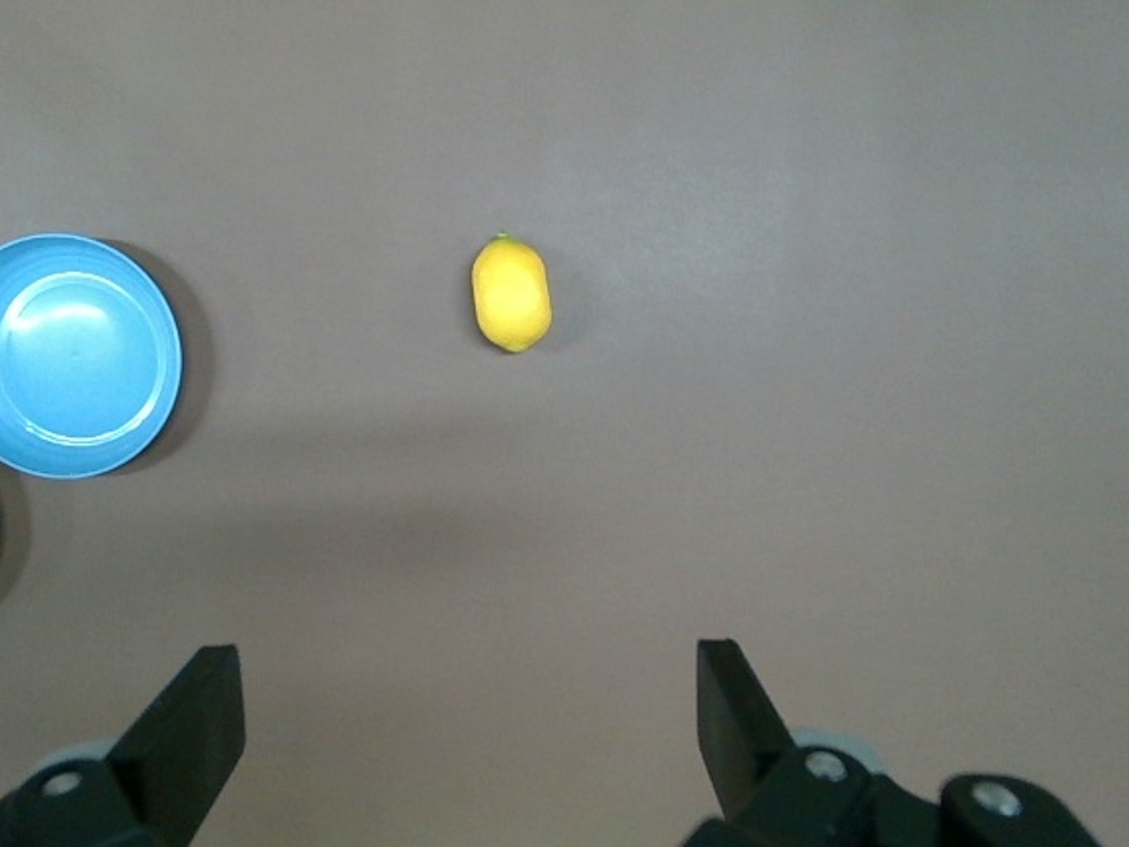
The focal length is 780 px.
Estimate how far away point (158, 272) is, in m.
0.639
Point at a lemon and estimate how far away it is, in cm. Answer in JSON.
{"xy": [510, 282], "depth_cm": 56.9}
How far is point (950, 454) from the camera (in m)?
0.635
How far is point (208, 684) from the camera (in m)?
0.134
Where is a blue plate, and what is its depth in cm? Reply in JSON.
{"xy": [58, 328], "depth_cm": 63.7}
